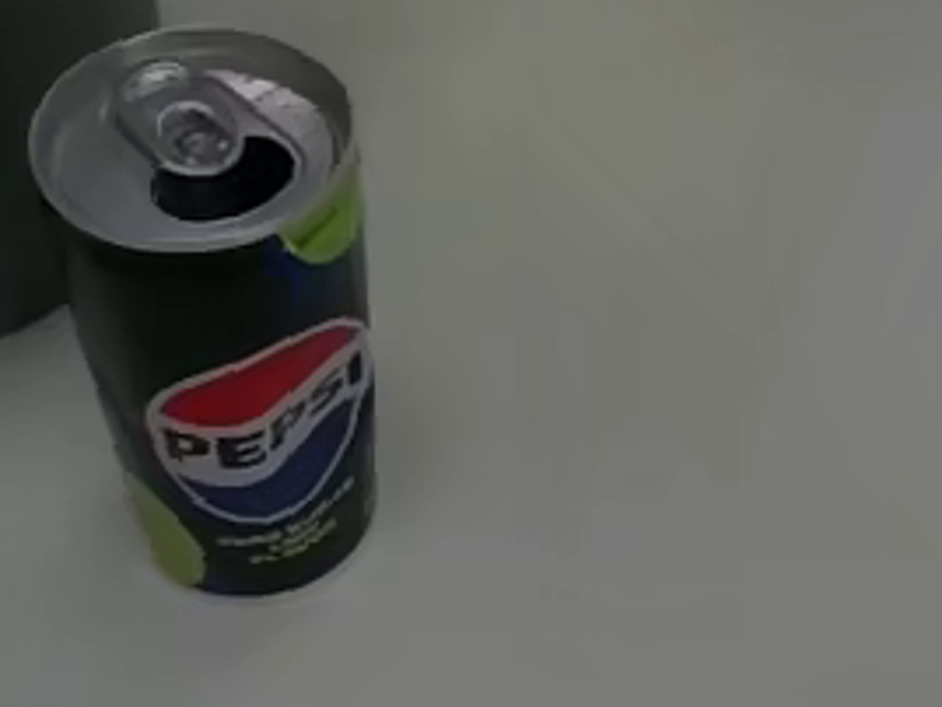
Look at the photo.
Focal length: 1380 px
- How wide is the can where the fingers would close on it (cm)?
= 5.1
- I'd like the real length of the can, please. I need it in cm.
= 11.0
